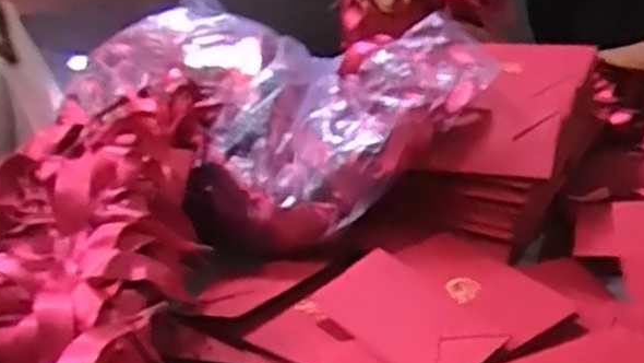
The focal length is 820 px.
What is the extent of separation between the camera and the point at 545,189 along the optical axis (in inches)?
26.47

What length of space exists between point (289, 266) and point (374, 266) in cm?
7.6

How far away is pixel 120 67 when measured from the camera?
2.720ft

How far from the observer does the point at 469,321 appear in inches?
22.06

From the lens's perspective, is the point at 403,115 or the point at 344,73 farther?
the point at 344,73

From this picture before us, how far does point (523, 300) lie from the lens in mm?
583

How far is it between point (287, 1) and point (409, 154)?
568mm

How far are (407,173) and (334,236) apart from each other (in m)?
0.079

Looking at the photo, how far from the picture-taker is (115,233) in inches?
20.96

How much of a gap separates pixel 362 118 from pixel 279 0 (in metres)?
0.519

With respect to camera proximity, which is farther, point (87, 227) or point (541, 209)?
point (541, 209)

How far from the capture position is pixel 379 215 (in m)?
0.665

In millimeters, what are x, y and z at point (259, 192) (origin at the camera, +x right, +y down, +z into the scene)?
(-51, 9, 677)

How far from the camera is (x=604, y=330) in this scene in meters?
0.552

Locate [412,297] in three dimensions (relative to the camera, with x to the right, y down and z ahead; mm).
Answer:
(65, 84, 593)

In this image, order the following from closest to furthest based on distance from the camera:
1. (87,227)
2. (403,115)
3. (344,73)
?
(87,227) → (403,115) → (344,73)

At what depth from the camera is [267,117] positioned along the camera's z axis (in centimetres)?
69.4

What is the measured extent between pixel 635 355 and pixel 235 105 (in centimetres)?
39.0

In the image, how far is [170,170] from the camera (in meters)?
0.663

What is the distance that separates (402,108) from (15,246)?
302 mm

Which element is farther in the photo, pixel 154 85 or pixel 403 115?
pixel 154 85

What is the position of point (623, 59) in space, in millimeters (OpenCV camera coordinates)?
(401, -162, 1079)

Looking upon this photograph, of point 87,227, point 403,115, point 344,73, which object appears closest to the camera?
point 87,227
